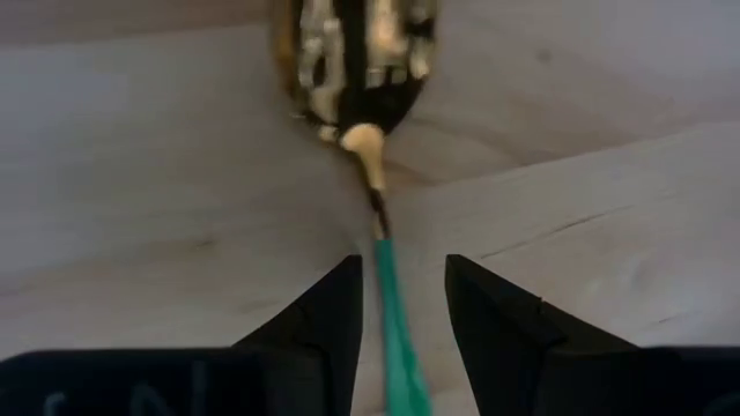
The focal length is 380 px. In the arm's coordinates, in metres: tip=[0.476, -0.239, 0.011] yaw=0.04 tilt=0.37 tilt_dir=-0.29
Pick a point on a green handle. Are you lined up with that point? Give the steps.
Green handle: pixel (391, 318)
Going straight down, the gripper lands at: (399, 266)
Offset right in the picture ≈ -0.003 m
Offset up in the picture ≈ -0.019 m
Picture right, in the arm's axes = (cos(yaw), sin(yaw)) = (cos(0.04), sin(0.04)) = (0.999, 0.040)
Picture up, in the arm's axes = (-sin(yaw), cos(yaw)) = (-0.040, 0.999)
Move = offset right × picture right + offset up × picture up = -0.003 × (0.999, 0.040) + (-0.019) × (-0.040, 0.999) = (-0.002, -0.019) m
New position = tip + move = (0.476, -0.239) + (-0.002, -0.019) = (0.474, -0.258) m
Length of the move = √((-0.002)² + (-0.019)²) = 0.019 m
Lined up (within 0.02 m)? 0.019 < 0.02, so yes
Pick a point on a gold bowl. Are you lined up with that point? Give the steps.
Gold bowl: pixel (352, 58)
Going straight down, the gripper lands at: (399, 266)
Offset right in the picture ≈ -0.014 m
Offset up in the picture ≈ 0.060 m
Picture right, in the arm's axes = (cos(yaw), sin(yaw)) = (cos(0.04), sin(0.04)) = (0.999, 0.040)
Picture up, in the arm's axes = (-sin(yaw), cos(yaw)) = (-0.040, 0.999)
Move = offset right × picture right + offset up × picture up = -0.014 × (0.999, 0.040) + 0.060 × (-0.040, 0.999) = (-0.016, 0.059) m
New position = tip + move = (0.476, -0.239) + (-0.016, 0.059) = (0.460, -0.180) m
Length of the move = √((-0.016)² + 0.059²) = 0.061 m
Lined up (within 0.02 m)? 0.061 ≥ 0.02, so no
